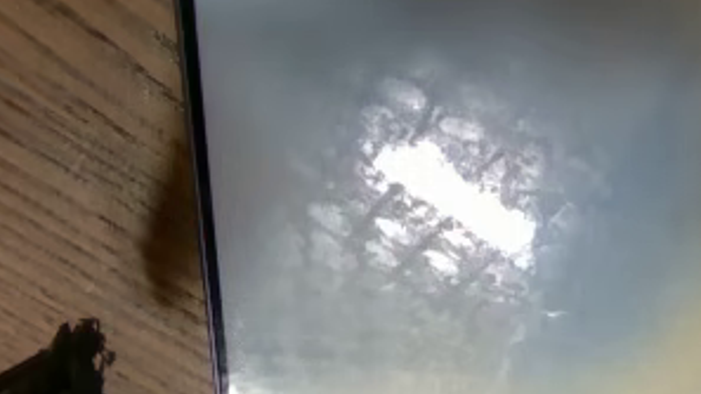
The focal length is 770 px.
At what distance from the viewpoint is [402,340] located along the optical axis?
0.099 metres

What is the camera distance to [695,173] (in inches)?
3.05

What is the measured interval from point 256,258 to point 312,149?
0.018 m

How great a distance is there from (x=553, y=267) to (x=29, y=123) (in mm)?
67

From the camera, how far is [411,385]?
4.04 inches

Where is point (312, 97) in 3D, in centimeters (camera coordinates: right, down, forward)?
(-0.4, -1.1, 8.4)

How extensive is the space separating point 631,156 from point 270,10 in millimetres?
41

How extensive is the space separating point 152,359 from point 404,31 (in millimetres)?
70

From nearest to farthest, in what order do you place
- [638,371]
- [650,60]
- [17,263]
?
[650,60]
[638,371]
[17,263]

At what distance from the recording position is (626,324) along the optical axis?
90 mm

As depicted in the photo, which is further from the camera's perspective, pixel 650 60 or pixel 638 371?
pixel 638 371

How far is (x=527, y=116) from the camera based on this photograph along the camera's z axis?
78 millimetres

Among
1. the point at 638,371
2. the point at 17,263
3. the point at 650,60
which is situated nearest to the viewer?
the point at 650,60

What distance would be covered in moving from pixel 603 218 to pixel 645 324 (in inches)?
0.63

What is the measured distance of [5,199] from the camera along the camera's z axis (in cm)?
11.1

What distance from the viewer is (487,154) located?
0.082 metres

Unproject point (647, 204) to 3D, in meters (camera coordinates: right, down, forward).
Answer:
(0.032, 0.001, 0.081)

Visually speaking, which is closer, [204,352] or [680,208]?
[680,208]

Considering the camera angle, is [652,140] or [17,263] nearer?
[652,140]

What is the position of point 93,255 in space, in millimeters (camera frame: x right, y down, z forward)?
(-34, 8, 112)

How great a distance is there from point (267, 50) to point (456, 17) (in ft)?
0.068

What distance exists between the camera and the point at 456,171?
0.276 ft

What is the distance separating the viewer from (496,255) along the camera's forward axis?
0.291ft
